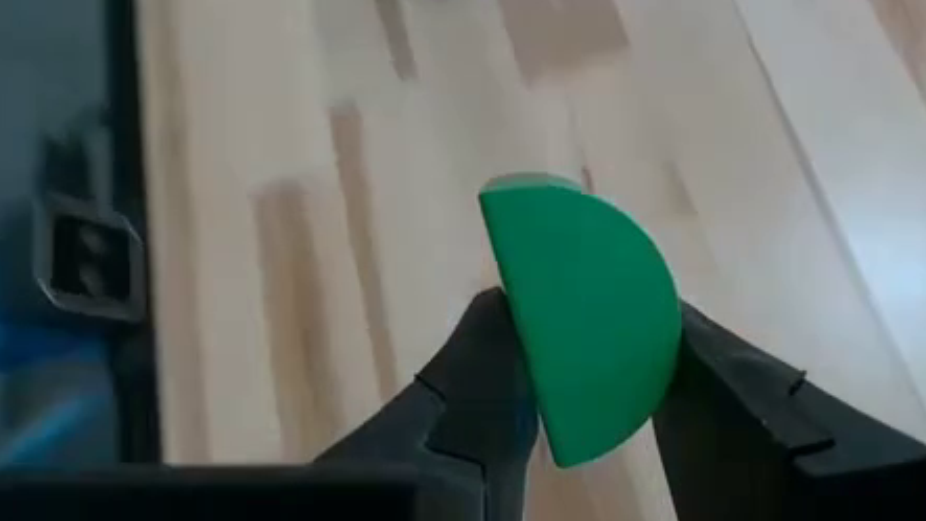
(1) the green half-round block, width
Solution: 2.1 centimeters.
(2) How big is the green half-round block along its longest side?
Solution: 3.5 centimeters.
